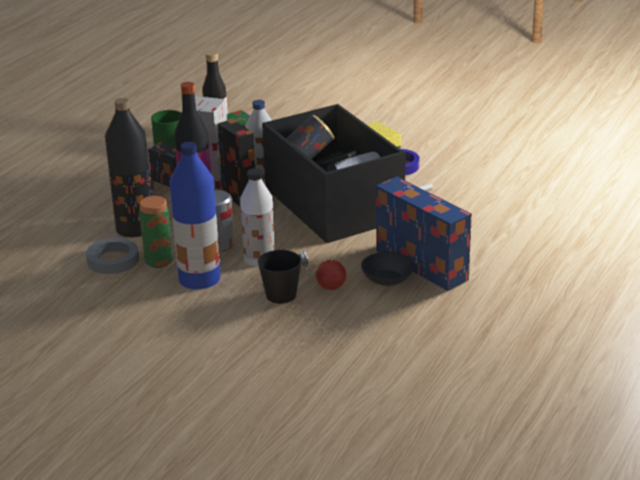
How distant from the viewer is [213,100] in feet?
9.843

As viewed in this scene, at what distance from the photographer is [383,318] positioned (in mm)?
2586

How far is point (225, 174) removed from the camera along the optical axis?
9.851 ft

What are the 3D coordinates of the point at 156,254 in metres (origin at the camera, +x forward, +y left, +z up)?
(2.746, 0.345, -0.031)

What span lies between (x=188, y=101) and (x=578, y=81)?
1223 millimetres

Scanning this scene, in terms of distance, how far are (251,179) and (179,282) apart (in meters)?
0.264

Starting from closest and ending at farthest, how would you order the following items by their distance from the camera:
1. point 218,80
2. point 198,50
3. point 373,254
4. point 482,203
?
point 373,254, point 482,203, point 218,80, point 198,50

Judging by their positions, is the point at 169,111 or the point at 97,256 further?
the point at 169,111

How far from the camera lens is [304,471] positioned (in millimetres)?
2196

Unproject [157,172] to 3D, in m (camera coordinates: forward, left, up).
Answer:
(3.088, 0.385, 0.160)

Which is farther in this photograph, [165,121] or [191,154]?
[165,121]

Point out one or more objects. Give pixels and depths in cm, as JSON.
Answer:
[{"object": "bottle", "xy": [194, 221], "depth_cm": 261.1}]

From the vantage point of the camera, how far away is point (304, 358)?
97.46 inches

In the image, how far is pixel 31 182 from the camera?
3.120 m

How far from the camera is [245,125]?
10.174ft

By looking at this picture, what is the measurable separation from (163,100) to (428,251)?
1.135 meters

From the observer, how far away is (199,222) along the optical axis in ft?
8.577

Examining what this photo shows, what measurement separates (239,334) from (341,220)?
0.416 metres
